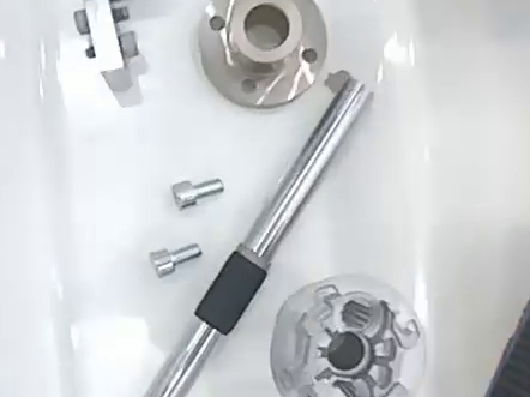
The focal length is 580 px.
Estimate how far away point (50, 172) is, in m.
0.255
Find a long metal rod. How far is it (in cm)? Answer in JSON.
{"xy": [173, 380], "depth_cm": 25.9}
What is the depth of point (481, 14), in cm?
20.6
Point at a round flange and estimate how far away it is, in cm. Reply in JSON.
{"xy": [264, 29], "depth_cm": 25.2}
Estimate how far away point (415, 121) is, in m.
0.264
